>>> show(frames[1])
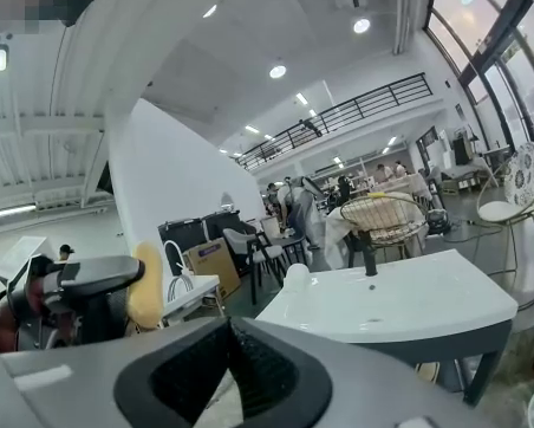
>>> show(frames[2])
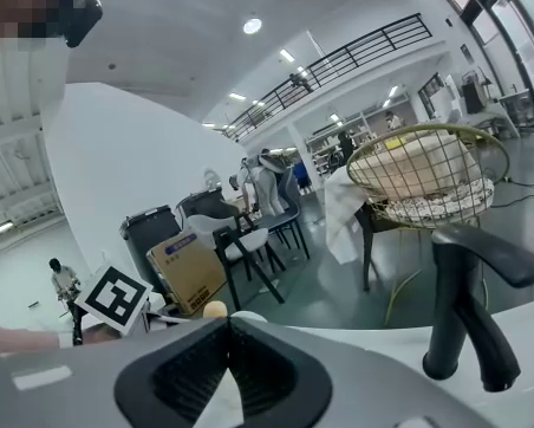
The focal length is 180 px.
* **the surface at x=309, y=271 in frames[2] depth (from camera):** 1.38 m
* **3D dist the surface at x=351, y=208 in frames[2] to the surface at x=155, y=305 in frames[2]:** 1.00 m
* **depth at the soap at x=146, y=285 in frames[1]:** 0.14 m
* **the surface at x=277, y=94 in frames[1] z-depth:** 5.77 m
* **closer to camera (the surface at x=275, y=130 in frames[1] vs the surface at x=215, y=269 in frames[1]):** the surface at x=215, y=269 in frames[1]
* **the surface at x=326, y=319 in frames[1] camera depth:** 0.48 m
